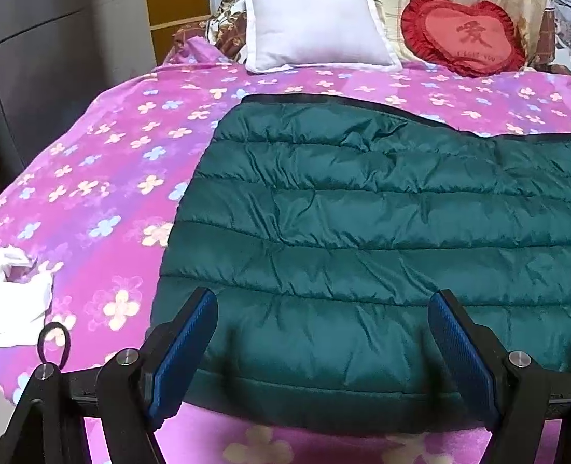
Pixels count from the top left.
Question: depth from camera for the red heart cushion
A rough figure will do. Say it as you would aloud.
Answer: Seventy-nine centimetres

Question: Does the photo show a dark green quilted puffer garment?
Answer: Yes

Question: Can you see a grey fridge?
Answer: No

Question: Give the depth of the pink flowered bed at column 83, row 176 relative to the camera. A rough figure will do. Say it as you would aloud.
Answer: Forty-four centimetres

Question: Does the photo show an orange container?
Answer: No

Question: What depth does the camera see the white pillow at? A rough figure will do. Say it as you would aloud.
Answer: Seventy-three centimetres

